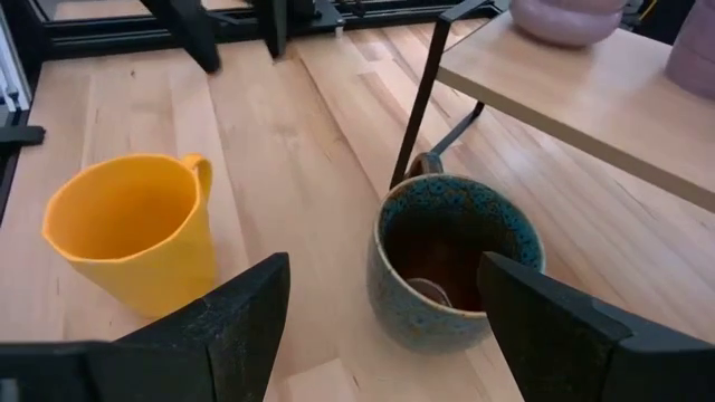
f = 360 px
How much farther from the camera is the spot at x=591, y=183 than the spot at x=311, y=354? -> 15.0 centimetres
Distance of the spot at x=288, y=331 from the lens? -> 27.8 centimetres
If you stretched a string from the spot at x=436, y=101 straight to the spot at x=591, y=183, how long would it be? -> 21.8 centimetres
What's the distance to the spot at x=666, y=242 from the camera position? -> 37.1 centimetres
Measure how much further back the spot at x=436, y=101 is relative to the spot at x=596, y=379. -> 43.8 centimetres
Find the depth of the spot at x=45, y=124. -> 40.3 centimetres
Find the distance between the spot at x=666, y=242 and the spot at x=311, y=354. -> 37.7 centimetres
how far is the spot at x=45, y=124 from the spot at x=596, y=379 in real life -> 53.3 centimetres
